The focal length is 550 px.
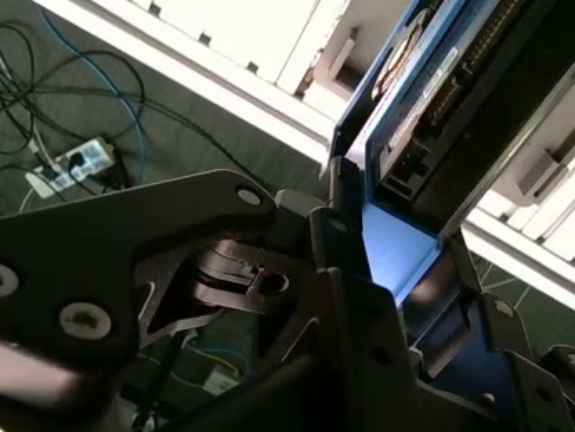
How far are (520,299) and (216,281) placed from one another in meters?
1.54

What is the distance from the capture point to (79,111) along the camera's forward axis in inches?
54.29

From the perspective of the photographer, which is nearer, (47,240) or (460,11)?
(47,240)

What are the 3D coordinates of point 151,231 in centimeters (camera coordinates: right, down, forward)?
(-2.2, 0.3, 9.1)

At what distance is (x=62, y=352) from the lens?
0.07m

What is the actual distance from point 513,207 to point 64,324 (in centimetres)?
43.8

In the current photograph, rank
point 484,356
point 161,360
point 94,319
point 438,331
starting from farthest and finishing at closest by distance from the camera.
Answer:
point 161,360 > point 438,331 > point 484,356 > point 94,319

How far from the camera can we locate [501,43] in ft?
0.41

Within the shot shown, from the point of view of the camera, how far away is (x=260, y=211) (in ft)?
0.36

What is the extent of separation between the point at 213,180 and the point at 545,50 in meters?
0.08

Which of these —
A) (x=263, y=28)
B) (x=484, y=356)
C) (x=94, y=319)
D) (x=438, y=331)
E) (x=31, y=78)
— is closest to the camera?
(x=94, y=319)

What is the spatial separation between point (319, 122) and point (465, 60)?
1.021 feet

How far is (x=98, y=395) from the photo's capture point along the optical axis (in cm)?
6.9

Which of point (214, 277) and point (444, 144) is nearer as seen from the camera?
point (214, 277)

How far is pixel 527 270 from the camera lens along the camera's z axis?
0.47 m

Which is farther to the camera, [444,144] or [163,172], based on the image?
[163,172]

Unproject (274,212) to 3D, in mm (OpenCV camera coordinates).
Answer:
(-3, -1, 114)

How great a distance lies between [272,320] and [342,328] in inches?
1.24

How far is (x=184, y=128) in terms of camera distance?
1.37 meters

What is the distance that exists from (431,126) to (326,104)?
30.3 centimetres

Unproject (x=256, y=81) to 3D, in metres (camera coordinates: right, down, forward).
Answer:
(-0.023, -0.103, 0.431)

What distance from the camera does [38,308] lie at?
0.230 feet

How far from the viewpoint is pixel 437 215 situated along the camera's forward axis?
13.7 centimetres
